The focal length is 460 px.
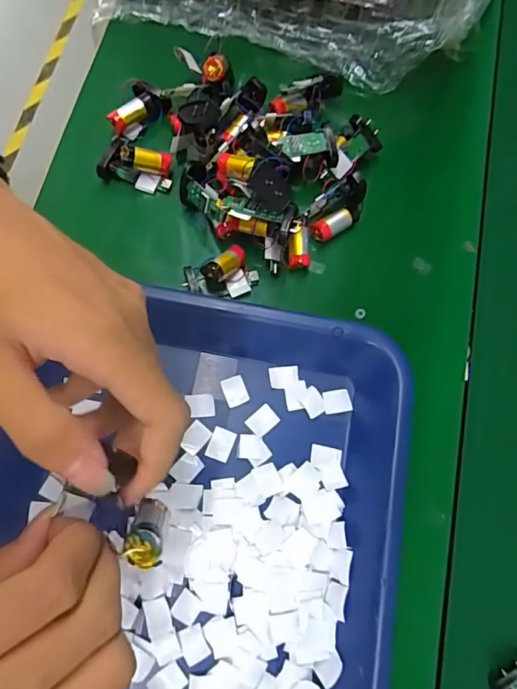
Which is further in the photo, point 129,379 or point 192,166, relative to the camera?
point 192,166

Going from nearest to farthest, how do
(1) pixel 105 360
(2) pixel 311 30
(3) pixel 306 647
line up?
1. (1) pixel 105 360
2. (3) pixel 306 647
3. (2) pixel 311 30

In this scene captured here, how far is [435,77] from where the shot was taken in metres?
0.43

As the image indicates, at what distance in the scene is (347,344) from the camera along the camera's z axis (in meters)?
0.30

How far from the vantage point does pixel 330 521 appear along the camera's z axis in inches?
11.53

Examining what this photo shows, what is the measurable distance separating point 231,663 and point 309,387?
173mm

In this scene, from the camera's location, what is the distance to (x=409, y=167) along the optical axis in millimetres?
498

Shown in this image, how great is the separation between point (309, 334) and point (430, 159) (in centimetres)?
30.3

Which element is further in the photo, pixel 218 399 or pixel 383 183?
pixel 383 183

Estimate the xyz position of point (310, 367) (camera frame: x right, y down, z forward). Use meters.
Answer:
(0.036, 0.016, 0.321)

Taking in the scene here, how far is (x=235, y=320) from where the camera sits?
0.30 metres

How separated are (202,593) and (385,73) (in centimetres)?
41.4

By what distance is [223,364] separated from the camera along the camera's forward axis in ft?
1.05

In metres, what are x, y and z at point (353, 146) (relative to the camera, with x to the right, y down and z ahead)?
(0.074, -0.153, 0.356)

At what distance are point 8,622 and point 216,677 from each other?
174 mm

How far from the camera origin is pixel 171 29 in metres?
0.39

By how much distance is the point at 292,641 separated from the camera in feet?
0.90

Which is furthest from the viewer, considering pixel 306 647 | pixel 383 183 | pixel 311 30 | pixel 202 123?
pixel 383 183

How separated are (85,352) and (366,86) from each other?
35.9 cm

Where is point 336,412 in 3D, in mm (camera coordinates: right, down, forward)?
(53, 46, 314)

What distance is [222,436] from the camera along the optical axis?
1.062 ft

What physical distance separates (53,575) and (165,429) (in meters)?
0.06

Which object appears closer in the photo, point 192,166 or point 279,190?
point 279,190
